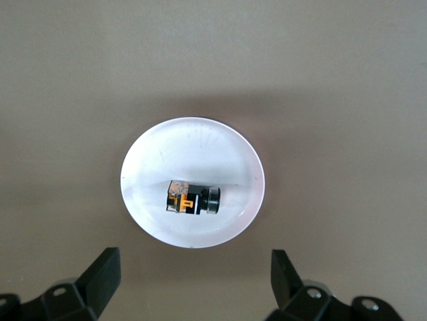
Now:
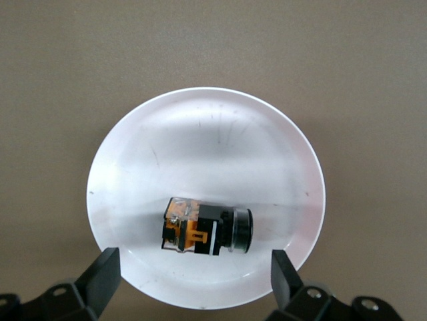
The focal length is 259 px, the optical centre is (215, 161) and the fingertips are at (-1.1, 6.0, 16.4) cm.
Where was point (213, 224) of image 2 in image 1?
[196, 197]
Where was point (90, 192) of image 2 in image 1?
[122, 177]
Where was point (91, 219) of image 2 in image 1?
[123, 193]
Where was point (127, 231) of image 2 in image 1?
[144, 200]
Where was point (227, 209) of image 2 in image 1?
[205, 187]
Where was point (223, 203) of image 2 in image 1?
[203, 183]
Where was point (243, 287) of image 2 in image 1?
[216, 234]
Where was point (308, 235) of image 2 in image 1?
[255, 204]
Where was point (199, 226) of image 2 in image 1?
[188, 197]
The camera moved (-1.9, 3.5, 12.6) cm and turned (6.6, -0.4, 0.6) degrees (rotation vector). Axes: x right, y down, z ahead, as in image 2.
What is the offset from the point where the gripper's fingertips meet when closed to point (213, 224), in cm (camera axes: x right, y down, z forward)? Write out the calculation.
In image 1: (196, 197)
Lens distortion: small
Corrected for the turn = (196, 197) rotated by (-6.6, 0.4, -0.6) degrees = (198, 228)
Shift in x = 198 − 213 = -15 px
Pixels from centre = 198 − 215 = -17 px
Depth = (focal length × move right − pixels from centre × move ahead) / shift = (259 × (-1.9) − (-17) × 12.6) / (-15) = (-492.1 − (-214.2)) / (-15) = -277.9 / (-15) = 18.5 cm
Right of the camera = (x − centre x) × depth / focal length = (213 − 215) × 18.5 / 259 = -0.1 cm
Down from the camera = (y − centre y) × depth / focal length = (224 − 161) × 18.5 / 259 = 4.5 cm
From the fingertips = (right, down, depth) − fingertips = (-0.1, 4.5, 18.5) − (-1.1, 6.0, 16.4) = (1.0, -1.5, 2.1) cm
If I closed now, would that point be between the fingertips? no
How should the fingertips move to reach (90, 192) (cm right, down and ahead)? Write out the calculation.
In image 1: (122, 177)
Lens distortion: small
Corrected for the turn = (122, 177) rotated by (-6.6, 0.4, -0.6) degrees = (123, 208)
Shift in x = 123 − 90 = 33 px
Pixels from centre = 123 − 215 = -92 px
Depth = (focal length × move right − pixels from centre × move ahead) / shift = (259 × (-1.9) − (-92) × 12.6) / 33 = (-492.1 − (-1159.2)) / 33 = 667.1 / 33 = 20.2 cm
Right of the camera = (x − centre x) × depth / focal length = (90 − 215) × 20.2 / 259 = -9.7 cm
Down from the camera = (y − centre y) × depth / focal length = (192 − 161) × 20.2 / 259 = 2.4 cm
From the fingertips = (right, down, depth) − fingertips = (-9.7, 2.4, 20.2) − (-1.1, 6.0, 16.4) = (-8.6, -3.6, 3.8) cm
If I closed now, would that point be between the fingertips? no
